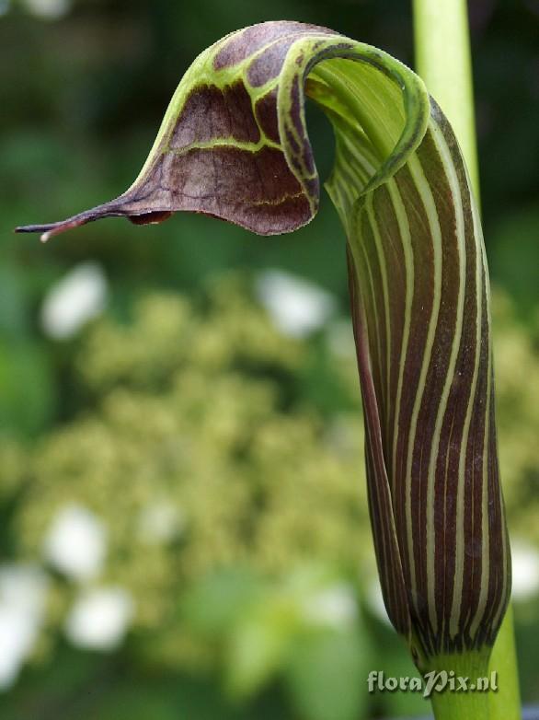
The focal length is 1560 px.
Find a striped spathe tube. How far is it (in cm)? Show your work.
Location: (390, 289)
Endpoints: (257, 27), (491, 644)
Apparent size = √((491 - 257)² + (644 - 27)²) = 660 px
Real size ≈ 11.5 cm
Depth = focal length × real size / apparent size = 1560 × 11.5 / 660 = 27.2 cm
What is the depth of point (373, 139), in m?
0.270
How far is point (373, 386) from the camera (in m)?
0.283
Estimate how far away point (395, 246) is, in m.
0.274
